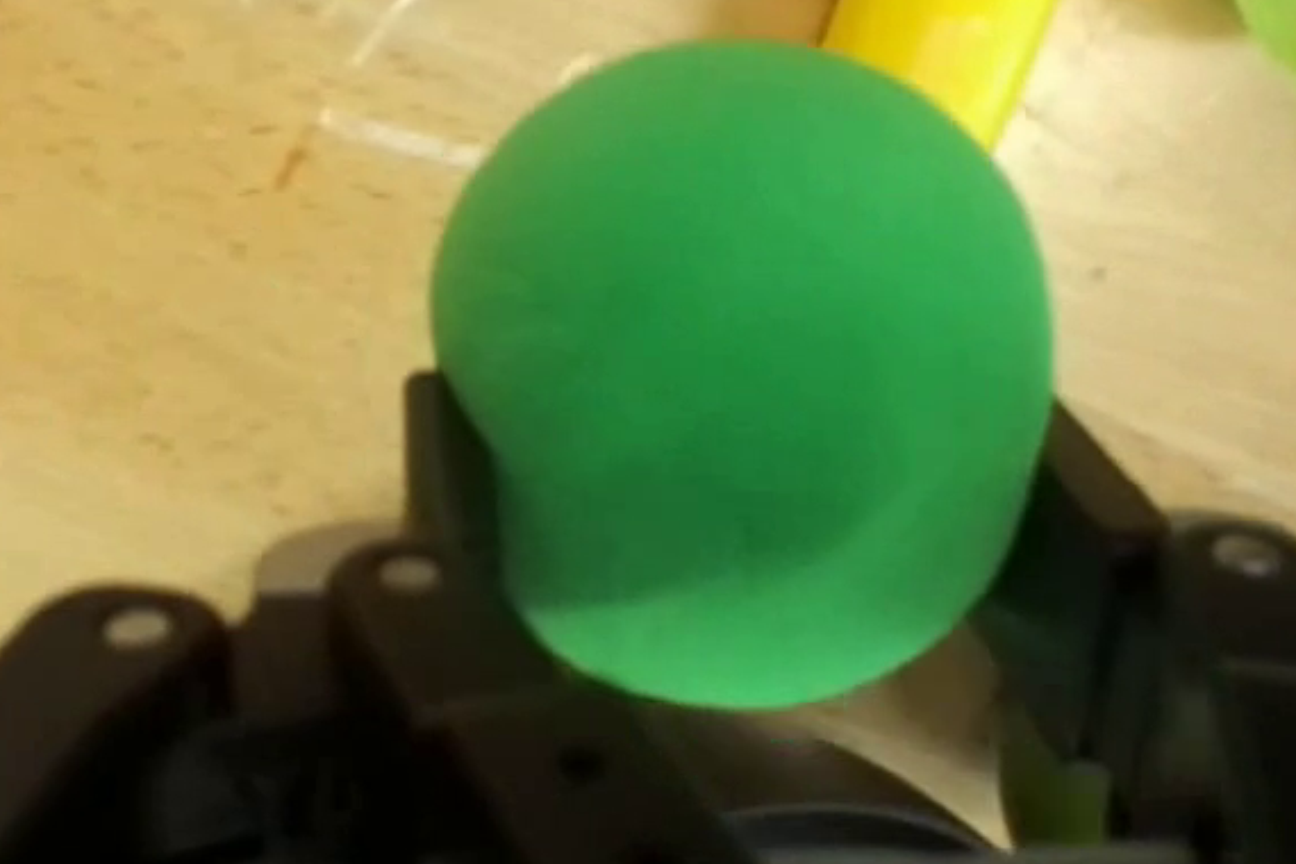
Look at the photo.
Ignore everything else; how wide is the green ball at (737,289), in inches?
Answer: 2.0
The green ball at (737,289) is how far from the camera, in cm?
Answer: 14.1
